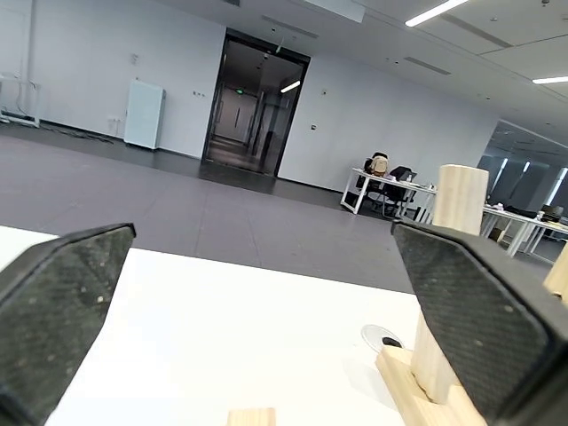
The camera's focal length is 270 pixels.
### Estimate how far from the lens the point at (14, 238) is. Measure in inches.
Its depth is about 13.6 inches.

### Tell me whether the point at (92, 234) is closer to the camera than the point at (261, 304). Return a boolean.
True

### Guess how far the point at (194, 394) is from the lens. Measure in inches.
8.8 inches from the camera.

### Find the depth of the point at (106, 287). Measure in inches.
I'd say 3.2 inches.

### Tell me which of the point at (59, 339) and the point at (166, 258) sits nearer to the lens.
The closer one is the point at (59, 339).

